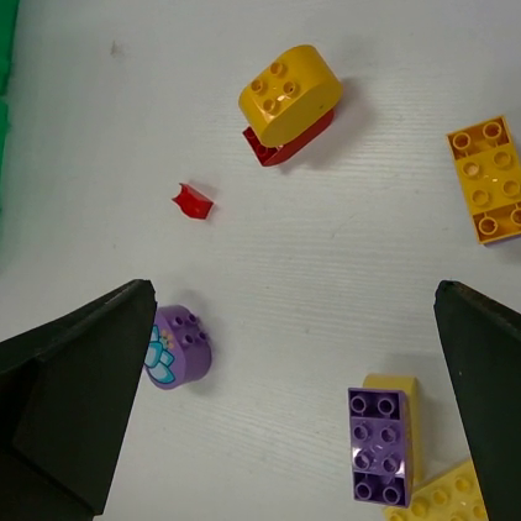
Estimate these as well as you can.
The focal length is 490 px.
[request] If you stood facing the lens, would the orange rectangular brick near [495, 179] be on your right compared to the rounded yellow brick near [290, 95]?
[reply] No
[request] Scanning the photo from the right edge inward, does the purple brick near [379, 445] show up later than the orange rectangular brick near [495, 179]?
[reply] Yes
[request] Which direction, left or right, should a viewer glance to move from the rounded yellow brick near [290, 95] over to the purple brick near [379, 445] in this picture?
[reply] Right
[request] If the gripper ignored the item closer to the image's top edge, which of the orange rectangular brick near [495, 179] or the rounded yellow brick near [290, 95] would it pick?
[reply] The orange rectangular brick
